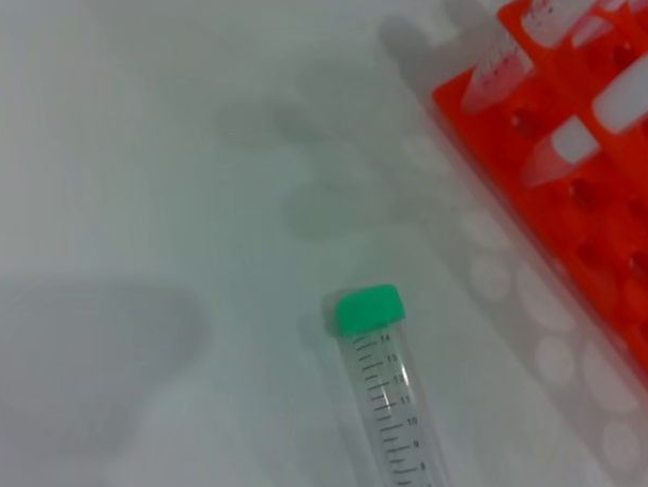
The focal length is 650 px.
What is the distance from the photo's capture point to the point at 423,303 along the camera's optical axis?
0.685ft

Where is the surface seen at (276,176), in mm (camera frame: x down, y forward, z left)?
(-21, 206, 15)

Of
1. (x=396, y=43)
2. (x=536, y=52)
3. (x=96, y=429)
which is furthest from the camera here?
(x=396, y=43)

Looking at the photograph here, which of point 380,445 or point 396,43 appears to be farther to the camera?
point 396,43

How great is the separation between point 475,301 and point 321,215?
59mm

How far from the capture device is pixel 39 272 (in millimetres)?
172

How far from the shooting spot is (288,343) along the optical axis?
0.189 metres

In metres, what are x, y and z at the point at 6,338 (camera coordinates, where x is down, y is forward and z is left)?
(0.024, 0.164, 0.079)

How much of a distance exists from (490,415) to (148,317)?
0.108 meters

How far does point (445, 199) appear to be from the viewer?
22.6cm

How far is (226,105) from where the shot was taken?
0.686ft

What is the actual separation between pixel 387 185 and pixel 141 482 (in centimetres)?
11.8

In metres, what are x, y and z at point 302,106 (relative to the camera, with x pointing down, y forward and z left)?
(-0.046, 0.219, 0.007)

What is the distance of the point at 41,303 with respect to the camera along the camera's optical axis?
0.170 metres

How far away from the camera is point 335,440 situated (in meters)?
0.184

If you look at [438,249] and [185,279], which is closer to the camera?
[185,279]

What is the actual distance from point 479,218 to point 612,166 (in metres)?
0.056

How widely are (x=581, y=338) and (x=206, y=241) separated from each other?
0.431 feet

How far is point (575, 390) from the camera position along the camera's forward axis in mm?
217

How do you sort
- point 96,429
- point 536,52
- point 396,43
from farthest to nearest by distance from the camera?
1. point 396,43
2. point 536,52
3. point 96,429

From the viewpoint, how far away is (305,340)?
0.626 ft

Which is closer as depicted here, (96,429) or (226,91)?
(96,429)

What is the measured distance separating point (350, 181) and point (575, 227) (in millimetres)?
85
